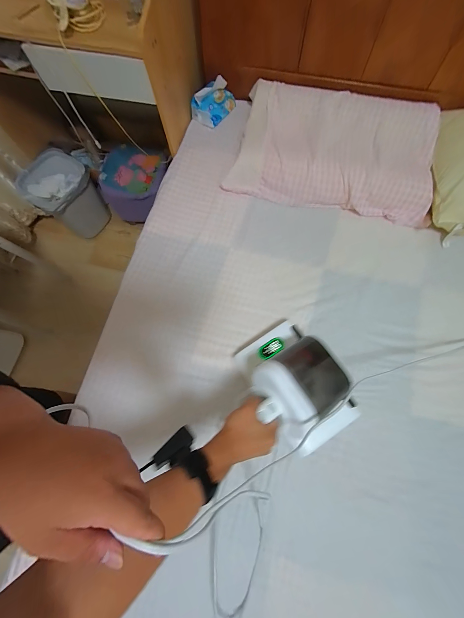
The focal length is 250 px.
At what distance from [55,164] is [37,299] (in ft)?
2.246

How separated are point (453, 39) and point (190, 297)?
0.976 metres

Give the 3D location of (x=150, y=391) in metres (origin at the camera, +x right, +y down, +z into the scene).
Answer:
(-0.204, 0.206, 0.614)

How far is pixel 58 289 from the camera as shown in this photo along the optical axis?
52.53 inches

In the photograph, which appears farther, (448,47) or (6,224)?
(6,224)

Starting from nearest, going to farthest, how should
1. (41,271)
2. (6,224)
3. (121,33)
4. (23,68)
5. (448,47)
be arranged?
(121,33), (448,47), (23,68), (6,224), (41,271)

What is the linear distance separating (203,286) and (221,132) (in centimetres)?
57.9

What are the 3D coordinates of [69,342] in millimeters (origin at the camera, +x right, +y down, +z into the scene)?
(-883, 184, 1335)

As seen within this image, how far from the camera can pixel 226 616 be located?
19.33 inches

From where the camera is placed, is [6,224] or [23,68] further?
[6,224]

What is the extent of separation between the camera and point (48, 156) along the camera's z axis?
109.3cm

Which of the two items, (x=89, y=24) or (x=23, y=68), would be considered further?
(x=23, y=68)

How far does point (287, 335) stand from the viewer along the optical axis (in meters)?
0.609

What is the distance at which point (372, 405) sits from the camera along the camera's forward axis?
613mm

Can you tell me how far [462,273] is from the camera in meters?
0.706

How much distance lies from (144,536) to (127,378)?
0.464 metres

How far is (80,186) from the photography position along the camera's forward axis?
1.056 meters

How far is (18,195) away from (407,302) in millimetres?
1633

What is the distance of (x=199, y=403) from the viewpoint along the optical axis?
0.614 meters

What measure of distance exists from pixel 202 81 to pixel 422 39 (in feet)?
2.050

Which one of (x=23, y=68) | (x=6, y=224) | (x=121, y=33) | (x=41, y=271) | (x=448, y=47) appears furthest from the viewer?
(x=41, y=271)

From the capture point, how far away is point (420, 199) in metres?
0.691

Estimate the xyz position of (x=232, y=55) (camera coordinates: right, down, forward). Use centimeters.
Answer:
(0.3, -77.7, 75.3)
